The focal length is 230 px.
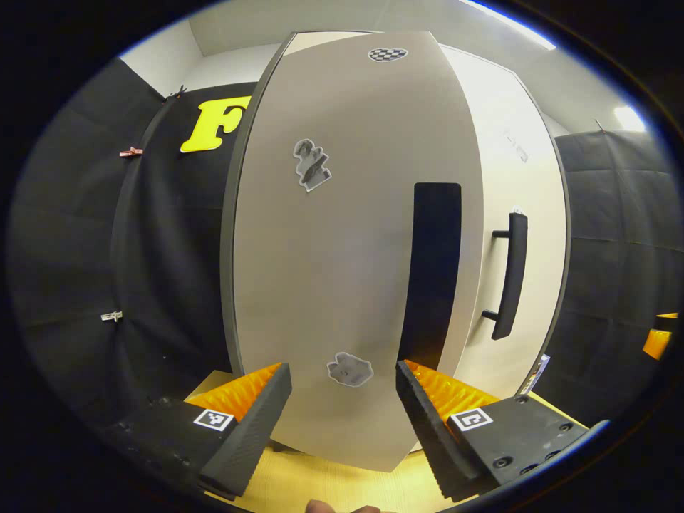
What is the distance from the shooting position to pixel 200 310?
2.281 feet

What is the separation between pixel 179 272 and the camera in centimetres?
67.0

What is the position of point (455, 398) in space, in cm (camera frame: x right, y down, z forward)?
(5.8, 8.2, 8.4)

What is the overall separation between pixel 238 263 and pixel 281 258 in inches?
1.94

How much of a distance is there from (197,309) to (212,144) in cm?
70.1

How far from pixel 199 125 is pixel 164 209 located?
417 millimetres

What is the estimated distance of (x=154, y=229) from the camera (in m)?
0.629

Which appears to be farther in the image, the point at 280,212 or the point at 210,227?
the point at 210,227

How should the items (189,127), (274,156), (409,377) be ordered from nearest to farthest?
(409,377) < (274,156) < (189,127)

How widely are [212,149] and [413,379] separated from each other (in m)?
0.938

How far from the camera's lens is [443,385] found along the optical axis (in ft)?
0.331

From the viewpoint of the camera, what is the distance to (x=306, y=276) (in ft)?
0.715

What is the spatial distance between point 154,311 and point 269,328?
2.575 feet

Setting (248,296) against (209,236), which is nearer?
(248,296)

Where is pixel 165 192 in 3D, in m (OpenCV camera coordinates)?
(-0.659, -0.277, 0.632)

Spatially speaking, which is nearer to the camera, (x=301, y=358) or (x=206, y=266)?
(x=301, y=358)

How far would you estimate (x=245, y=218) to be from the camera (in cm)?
21.8

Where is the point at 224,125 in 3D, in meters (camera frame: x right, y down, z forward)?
(-0.459, -0.583, 0.666)

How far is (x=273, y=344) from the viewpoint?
8.90 inches

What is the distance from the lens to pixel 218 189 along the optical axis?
0.686 metres

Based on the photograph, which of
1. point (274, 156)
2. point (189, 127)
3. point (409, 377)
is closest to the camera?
point (409, 377)

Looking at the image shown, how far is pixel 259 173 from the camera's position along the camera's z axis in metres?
0.215

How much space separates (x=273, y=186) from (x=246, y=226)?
0.055 metres
